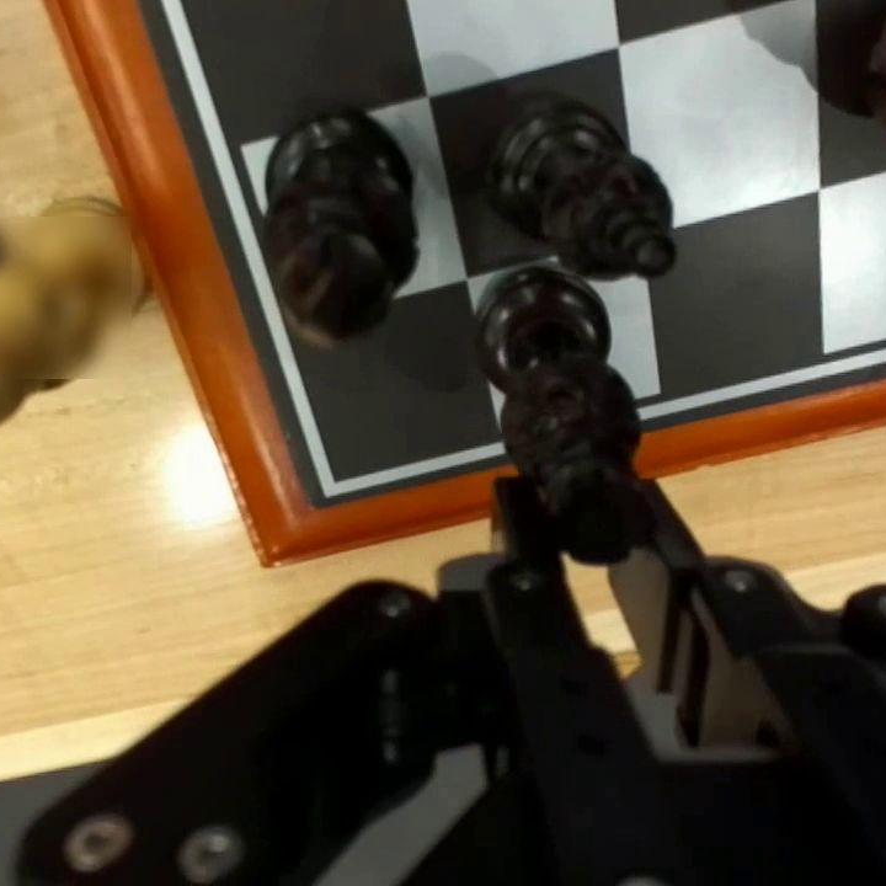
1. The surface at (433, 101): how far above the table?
approximately 0.7 inches
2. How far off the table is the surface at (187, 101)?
approximately 0.8 inches
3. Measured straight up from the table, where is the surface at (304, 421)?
approximately 0.8 inches
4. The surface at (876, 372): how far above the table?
approximately 0.7 inches
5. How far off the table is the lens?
approximately 8.5 inches
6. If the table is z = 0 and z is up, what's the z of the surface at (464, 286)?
approximately 0.7 inches
